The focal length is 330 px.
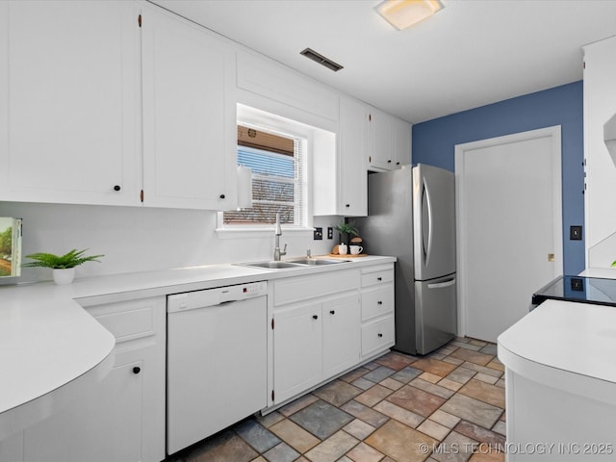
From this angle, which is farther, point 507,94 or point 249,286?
point 507,94

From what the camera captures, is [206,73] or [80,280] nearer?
[80,280]

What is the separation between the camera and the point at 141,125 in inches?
71.6

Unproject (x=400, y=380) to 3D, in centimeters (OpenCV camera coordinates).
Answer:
(71, 114, 255)

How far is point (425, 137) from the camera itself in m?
3.93

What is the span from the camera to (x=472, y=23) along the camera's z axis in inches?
82.2

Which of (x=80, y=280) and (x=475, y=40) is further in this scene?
(x=475, y=40)

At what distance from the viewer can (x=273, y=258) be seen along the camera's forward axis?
277 cm

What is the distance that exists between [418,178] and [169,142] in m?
2.11

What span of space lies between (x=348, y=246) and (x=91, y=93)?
8.06 ft

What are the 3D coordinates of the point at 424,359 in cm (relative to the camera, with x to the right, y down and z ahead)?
(104, 114, 298)

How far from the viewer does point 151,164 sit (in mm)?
1854

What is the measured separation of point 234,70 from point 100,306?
166 cm

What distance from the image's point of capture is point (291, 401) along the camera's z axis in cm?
221

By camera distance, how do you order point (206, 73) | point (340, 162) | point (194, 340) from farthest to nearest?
point (340, 162), point (206, 73), point (194, 340)

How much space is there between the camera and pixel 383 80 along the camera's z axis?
9.38 feet

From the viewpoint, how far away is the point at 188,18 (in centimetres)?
200

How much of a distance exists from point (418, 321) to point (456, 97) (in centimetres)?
217

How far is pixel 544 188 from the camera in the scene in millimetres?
3123

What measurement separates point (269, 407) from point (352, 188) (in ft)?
6.51

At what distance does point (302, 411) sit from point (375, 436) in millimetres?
481

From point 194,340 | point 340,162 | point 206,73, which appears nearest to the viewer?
point 194,340

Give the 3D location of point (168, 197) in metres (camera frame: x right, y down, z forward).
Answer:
(-0.80, -0.19, 1.93)
